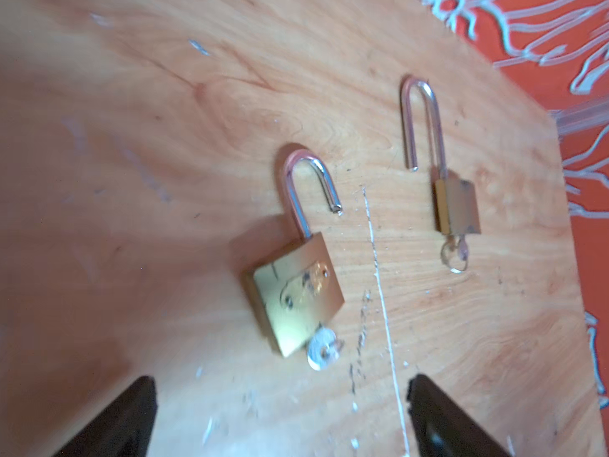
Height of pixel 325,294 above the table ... 1.5cm
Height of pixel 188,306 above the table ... 0.0cm
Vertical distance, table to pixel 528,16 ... 4.3cm
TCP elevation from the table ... 3.9cm
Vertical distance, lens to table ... 12.3cm
